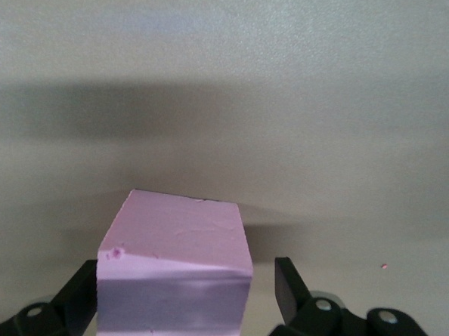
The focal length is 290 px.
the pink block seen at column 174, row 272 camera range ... 0.11 m.
